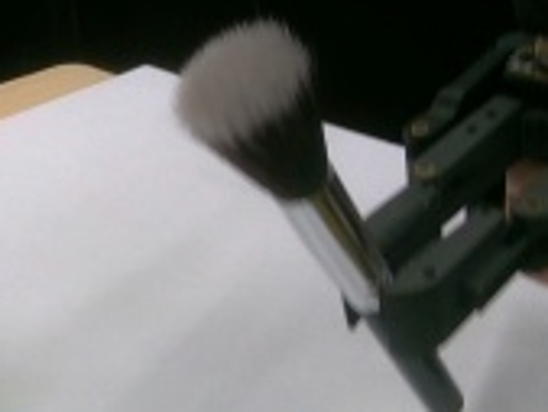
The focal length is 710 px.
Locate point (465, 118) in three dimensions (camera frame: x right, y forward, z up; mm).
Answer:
(58, 231, 28)

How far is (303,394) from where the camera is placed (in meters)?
0.33

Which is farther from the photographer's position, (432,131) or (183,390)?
(183,390)

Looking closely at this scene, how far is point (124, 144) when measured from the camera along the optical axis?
521 millimetres

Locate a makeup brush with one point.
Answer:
[286,160]

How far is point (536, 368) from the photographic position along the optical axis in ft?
1.20

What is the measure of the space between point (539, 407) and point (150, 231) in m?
0.22

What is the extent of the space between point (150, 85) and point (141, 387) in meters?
0.38

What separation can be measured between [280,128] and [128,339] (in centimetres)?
24.1

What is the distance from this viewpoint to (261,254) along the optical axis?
0.42 metres

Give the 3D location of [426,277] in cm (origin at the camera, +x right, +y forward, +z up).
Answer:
(3.5, 17.6, -1.7)

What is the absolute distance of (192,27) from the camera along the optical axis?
4.251ft

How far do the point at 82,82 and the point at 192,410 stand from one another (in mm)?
449

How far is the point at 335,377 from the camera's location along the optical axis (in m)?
0.34

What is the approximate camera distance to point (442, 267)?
175 mm

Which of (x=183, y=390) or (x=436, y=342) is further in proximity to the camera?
(x=183, y=390)

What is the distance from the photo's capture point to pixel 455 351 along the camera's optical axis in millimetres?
366

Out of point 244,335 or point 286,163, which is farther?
point 244,335
